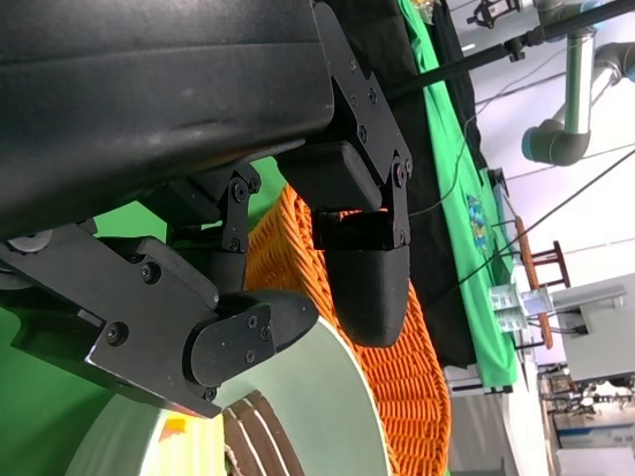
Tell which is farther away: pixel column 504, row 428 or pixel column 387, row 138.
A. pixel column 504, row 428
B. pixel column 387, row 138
A
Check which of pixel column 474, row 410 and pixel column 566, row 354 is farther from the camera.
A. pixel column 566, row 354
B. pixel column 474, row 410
B
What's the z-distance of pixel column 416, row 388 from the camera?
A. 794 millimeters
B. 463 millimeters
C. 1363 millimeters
B
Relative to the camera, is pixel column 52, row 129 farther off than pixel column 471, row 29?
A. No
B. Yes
A
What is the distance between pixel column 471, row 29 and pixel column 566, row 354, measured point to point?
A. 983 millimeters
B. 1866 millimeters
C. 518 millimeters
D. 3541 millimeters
A
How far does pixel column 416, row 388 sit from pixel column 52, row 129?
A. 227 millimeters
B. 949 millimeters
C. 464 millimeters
C
